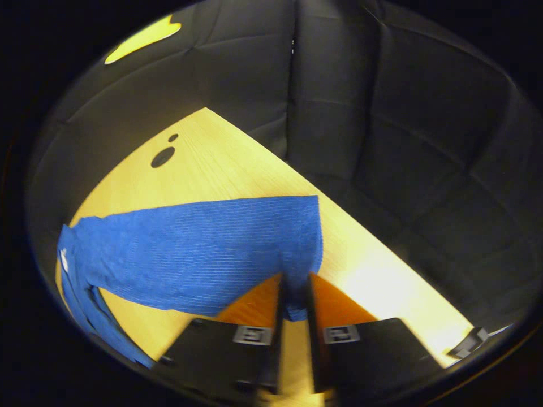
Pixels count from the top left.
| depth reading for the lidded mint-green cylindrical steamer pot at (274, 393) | Can't see any lidded mint-green cylindrical steamer pot |
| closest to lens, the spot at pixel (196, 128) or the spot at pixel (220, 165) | The spot at pixel (220, 165) |
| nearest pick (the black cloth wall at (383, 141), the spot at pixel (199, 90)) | The spot at pixel (199, 90) |
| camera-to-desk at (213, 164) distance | 9.4 inches |
